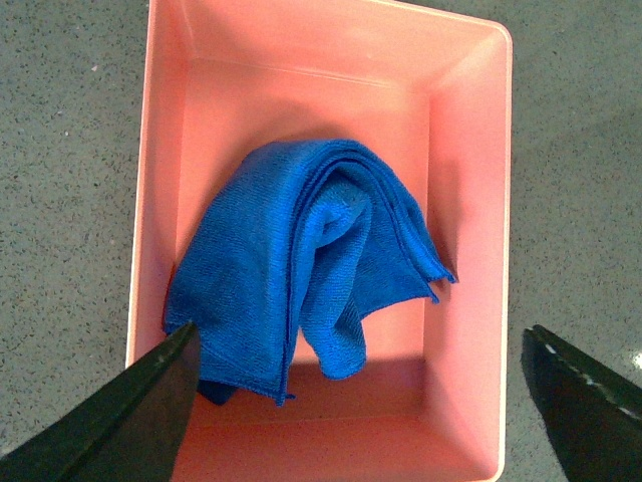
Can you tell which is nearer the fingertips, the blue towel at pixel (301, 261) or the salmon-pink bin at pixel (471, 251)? the blue towel
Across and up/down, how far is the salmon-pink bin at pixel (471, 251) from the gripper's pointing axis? right 110 mm; down 91 mm
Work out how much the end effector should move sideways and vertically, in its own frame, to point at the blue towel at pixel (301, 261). left 22 mm; down 74 mm
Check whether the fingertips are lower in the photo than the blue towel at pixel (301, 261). yes
